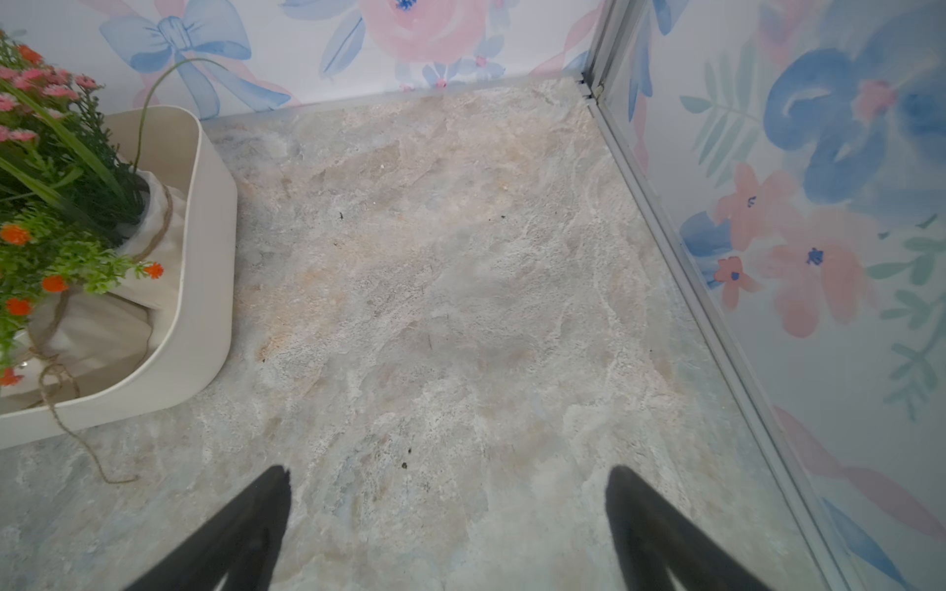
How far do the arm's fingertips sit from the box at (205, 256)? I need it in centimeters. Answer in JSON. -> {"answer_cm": 28.7}
